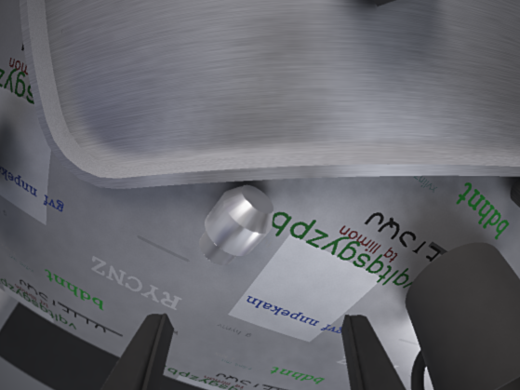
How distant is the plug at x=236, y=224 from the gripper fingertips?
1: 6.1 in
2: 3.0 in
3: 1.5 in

3

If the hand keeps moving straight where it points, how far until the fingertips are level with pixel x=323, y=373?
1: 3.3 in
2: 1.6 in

2

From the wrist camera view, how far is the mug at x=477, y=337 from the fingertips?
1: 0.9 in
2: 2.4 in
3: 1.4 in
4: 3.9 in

4

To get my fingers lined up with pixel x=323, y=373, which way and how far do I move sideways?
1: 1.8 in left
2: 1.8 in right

2

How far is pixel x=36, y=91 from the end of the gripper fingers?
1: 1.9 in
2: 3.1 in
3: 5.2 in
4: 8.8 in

3

